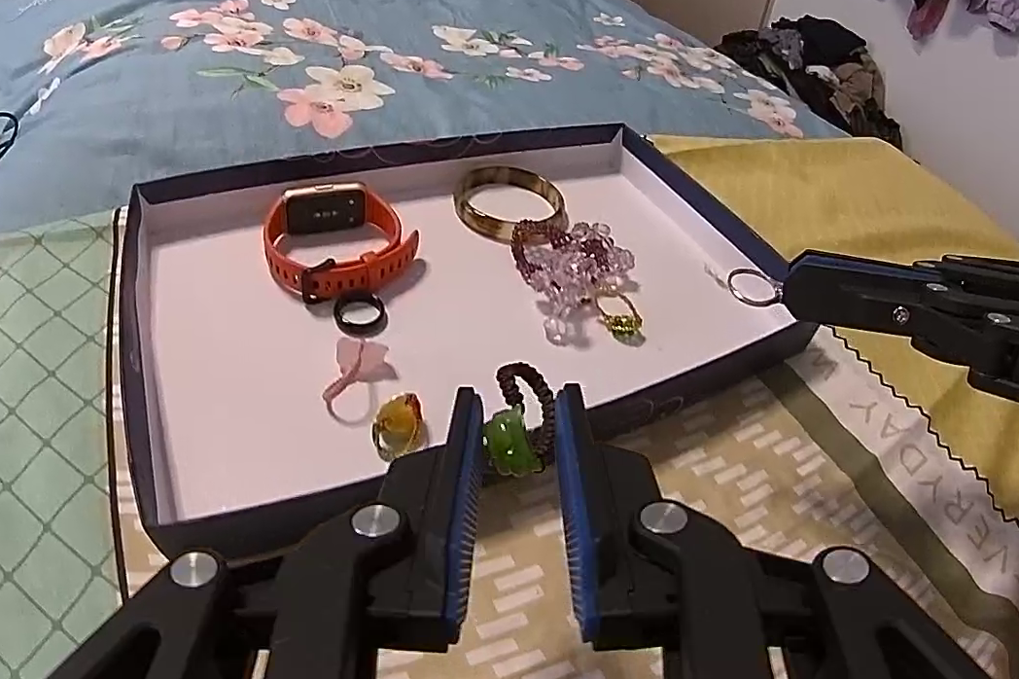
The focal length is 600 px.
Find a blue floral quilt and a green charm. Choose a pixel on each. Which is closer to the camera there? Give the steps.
Blue floral quilt: at (290, 14), depth ≈ 77.0 cm
Green charm: at (510, 452), depth ≈ 12.4 cm
Compare the depths: 12.4 < 77.0
Answer: green charm
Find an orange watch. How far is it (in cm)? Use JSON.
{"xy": [333, 207], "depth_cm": 28.6}
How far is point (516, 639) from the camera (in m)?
0.16
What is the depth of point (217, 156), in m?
0.45
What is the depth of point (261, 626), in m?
0.06
